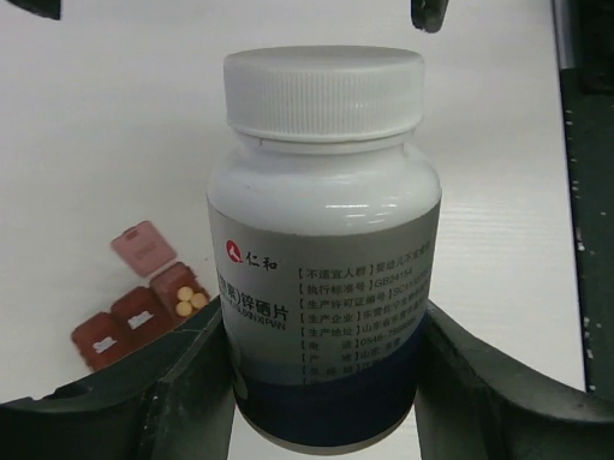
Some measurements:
Query: Along the viewing direction, how far away is the point at [147, 236]? A rough figure will do.
Result: 12 in.
Query: Compute the norm of the vector from the point at [363, 187] to the point at [138, 183]. A rough figure will do.
Result: 12 in.
Query: Could you figure out which of the point at [195, 94] and the point at [344, 70] is farther away?
Result: The point at [195, 94].
Query: Need to know how much deeper the point at [34, 106] is than the point at [299, 162]. A rough figure will do.
Result: 11 in.
